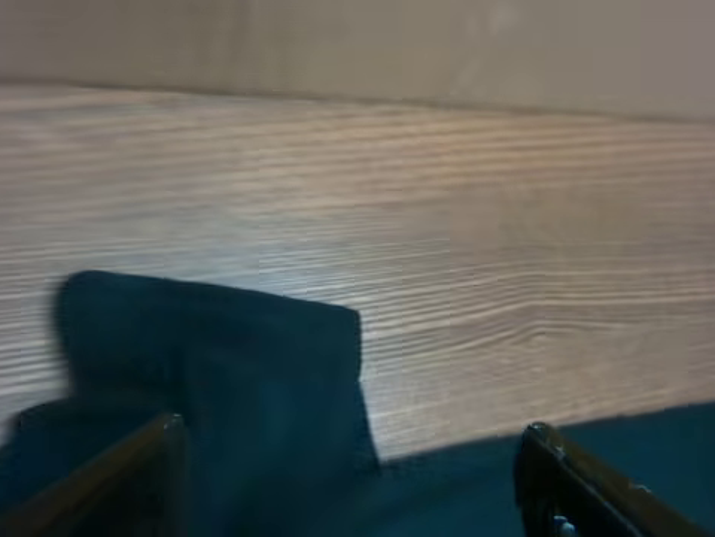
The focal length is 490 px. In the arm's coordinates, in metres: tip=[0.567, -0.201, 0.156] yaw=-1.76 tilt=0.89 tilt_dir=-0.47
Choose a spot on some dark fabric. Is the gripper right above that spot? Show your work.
Dark fabric: at (233, 357)
Spot straight below the gripper: (250, 455)
Gap right in the image ≈ -0.013 m
Gap up in the image ≈ 0.044 m
Image right, in the arm's axes = (cos(yaw), sin(yaw)) = (cos(-1.76), sin(-1.76)) = (-0.188, -0.982)
Image up, in the arm's axes = (-sin(yaw), cos(yaw)) = (0.982, -0.188)
Move = gap right × image right + gap up × image up = -0.013 × (-0.188, -0.982) + 0.044 × (0.982, -0.188) = (0.046, 0.004) m
New position = tip + move = (0.567, -0.201) + (0.046, 0.004) = (0.613, -0.197) m
Distance to move = √(0.046² + 0.004²) = 0.046 m
Lined up (within 0.02 m)? 0.046 ≥ 0.02, so no
